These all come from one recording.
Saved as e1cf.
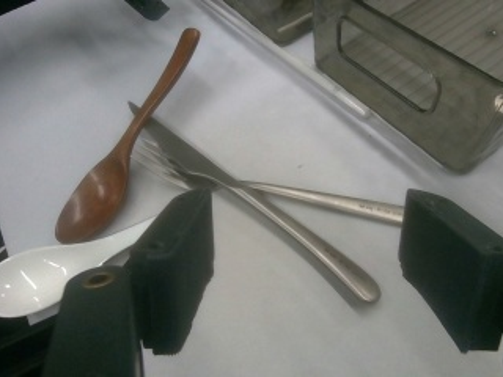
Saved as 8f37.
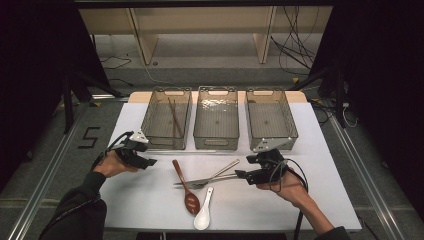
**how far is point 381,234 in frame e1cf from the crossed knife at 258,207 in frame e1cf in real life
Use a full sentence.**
From the crossed knife at 258,207 in frame e1cf to point 381,234 in frame e1cf it is 0.077m.

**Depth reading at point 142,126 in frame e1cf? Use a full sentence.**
The distance from the camera to point 142,126 in frame e1cf is 0.251m.

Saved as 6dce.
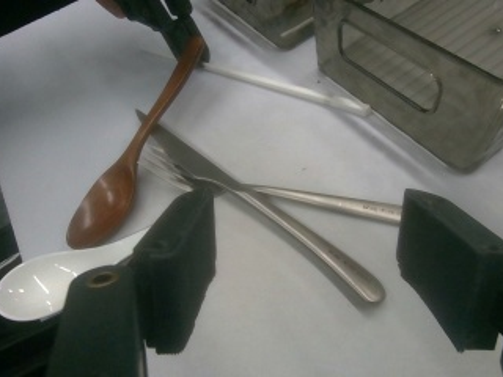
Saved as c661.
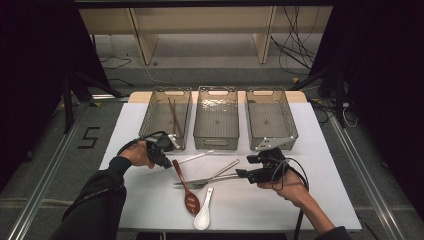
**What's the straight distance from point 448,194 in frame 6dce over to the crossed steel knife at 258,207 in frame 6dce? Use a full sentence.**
A string stretched from point 448,194 in frame 6dce to the crossed steel knife at 258,207 in frame 6dce would measure 0.120m.

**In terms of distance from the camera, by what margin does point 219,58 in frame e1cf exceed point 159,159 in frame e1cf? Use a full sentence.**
The front-to-back separation from point 159,159 in frame e1cf back to point 219,58 in frame e1cf is 0.057m.

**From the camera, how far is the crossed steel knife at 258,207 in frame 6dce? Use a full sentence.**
The distance from the camera to the crossed steel knife at 258,207 in frame 6dce is 0.221m.

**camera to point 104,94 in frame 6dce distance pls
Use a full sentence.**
The camera is separated from point 104,94 in frame 6dce by 0.330m.

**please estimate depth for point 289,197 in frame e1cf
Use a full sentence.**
The range from the camera to point 289,197 in frame e1cf is 0.222m.

